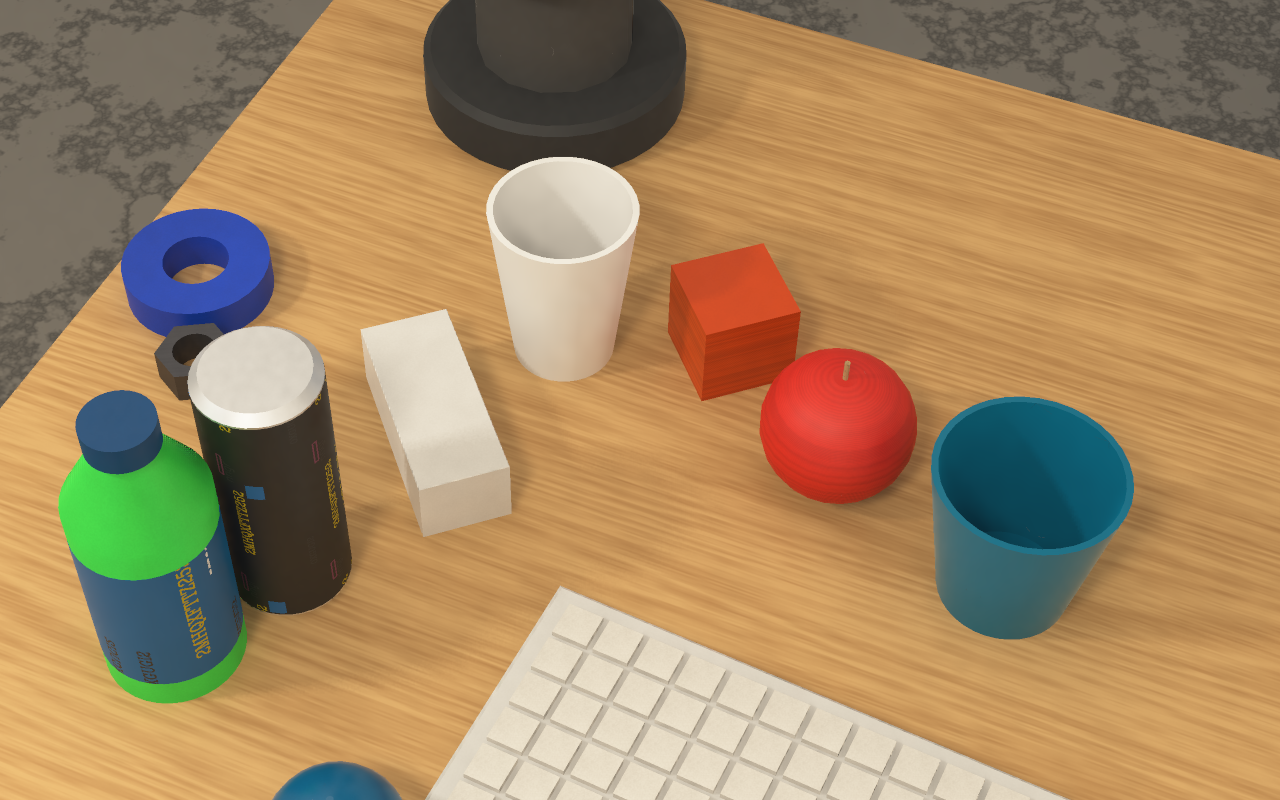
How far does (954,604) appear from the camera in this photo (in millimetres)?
875

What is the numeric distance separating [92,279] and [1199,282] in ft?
3.73

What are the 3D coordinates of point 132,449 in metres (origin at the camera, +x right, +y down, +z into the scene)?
(-0.186, 0.018, 0.746)

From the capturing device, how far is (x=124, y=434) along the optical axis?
74.9 cm

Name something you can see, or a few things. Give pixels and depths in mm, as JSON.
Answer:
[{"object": "cup", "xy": [1026, 501], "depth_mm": 896}, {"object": "cube", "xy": [732, 320], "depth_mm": 931}]

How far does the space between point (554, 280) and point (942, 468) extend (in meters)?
0.19

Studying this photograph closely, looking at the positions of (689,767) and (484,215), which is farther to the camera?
(484,215)

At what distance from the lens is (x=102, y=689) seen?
85.0 centimetres

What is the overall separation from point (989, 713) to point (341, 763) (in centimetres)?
27.2

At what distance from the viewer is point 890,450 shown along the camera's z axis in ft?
2.90

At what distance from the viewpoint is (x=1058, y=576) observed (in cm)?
82.8

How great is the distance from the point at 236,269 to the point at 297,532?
0.20 meters

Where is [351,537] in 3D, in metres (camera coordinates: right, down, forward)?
(-0.128, 0.061, 0.904)

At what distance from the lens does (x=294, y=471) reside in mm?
802

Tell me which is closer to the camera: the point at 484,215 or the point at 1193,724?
the point at 1193,724

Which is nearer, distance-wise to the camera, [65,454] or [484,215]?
[65,454]

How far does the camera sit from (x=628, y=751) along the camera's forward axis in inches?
32.21

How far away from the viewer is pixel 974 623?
874 mm
